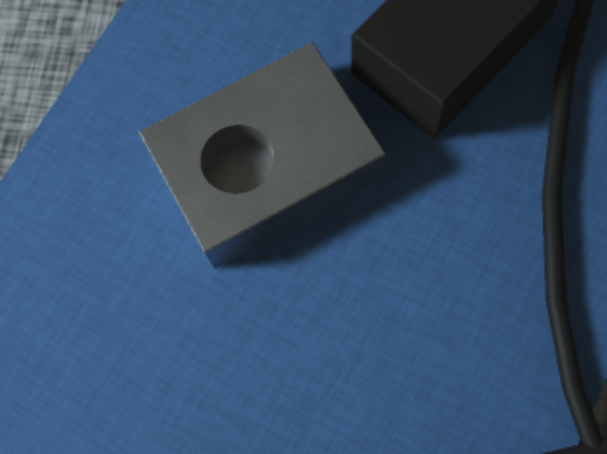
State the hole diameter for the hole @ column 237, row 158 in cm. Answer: 2.5 centimetres.
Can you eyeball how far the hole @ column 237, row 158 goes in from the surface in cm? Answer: 1.3 centimetres.
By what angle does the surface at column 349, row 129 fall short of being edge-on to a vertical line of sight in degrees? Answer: 90 deg.
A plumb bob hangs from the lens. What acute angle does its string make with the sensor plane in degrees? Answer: 71 deg.
